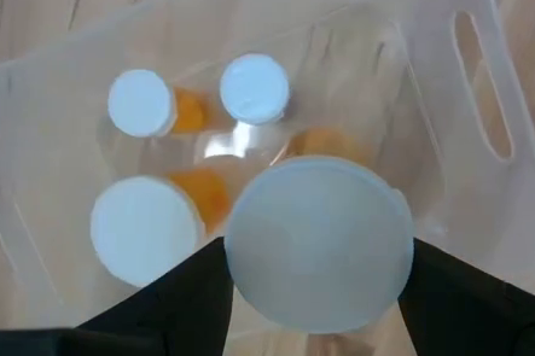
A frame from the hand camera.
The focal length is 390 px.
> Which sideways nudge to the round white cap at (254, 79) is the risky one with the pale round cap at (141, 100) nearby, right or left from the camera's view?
left
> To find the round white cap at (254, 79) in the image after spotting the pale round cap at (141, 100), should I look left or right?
right
